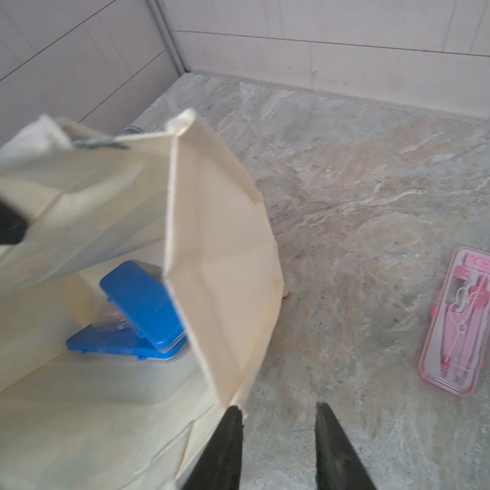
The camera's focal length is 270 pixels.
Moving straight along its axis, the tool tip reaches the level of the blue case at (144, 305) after 191mm.
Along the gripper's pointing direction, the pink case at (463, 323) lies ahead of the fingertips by 182mm.
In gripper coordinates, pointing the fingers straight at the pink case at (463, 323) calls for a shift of 208mm to the right and 110mm down.
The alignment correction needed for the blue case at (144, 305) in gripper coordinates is 149mm to the left and 96mm down.
